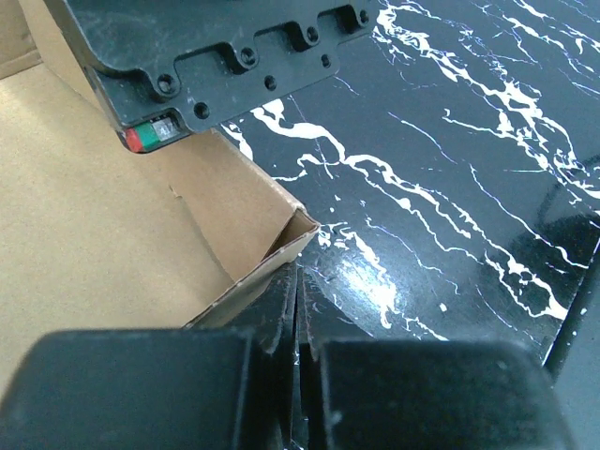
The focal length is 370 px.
the spot at 322,32 z-depth ... 9.8 cm
estimated depth of the spot at 256,192 ... 13.6 cm
depth of the spot at 53,41 ... 17.9 cm
spatial distance the spot at 322,32 to the spot at 53,41 ... 15.7 cm
distance camera to the spot at 60,112 ... 18.8 cm
excess range of the spot at 457,22 relative to the spot at 465,141 ... 6.2 cm
camera range to the spot at 430,28 ... 28.7 cm
